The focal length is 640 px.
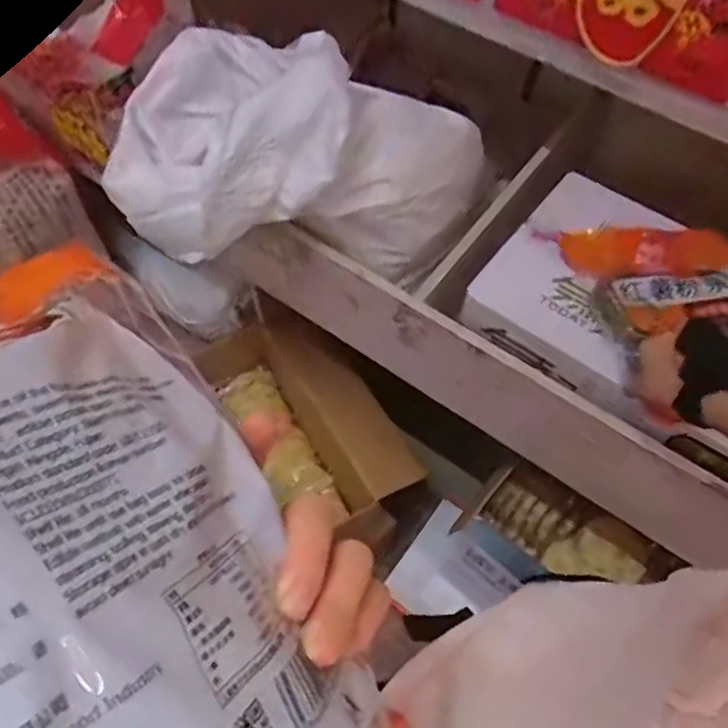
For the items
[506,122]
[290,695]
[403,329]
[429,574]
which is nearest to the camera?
[290,695]

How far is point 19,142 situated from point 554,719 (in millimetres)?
1115

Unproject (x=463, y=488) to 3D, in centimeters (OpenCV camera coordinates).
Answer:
(21.8, 27.3, 140.7)

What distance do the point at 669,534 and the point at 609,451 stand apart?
0.14 m

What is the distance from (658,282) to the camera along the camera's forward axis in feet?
2.47

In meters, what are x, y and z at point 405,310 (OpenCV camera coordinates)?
(0.053, -0.069, 0.822)

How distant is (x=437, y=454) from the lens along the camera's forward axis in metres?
1.40

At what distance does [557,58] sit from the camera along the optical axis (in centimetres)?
75.0

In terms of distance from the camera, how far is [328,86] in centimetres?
67.5

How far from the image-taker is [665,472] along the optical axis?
2.406ft

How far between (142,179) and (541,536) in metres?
0.82

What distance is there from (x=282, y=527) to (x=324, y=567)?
1.9 centimetres

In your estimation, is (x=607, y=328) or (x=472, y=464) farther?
(x=472, y=464)

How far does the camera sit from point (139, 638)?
155 mm

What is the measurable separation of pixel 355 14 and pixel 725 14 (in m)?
0.68

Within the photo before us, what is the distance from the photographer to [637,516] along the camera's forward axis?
32.86 inches

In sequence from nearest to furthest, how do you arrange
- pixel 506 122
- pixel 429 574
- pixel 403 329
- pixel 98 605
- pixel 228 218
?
pixel 98 605, pixel 228 218, pixel 403 329, pixel 506 122, pixel 429 574

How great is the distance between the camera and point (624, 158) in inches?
34.81

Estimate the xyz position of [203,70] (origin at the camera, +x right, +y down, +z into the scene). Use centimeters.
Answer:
(-20.3, -37.0, 80.9)

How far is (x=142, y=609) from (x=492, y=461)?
1.25 metres

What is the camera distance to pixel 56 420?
6.75 inches

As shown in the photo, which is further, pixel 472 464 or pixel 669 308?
pixel 472 464

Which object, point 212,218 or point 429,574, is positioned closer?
point 212,218
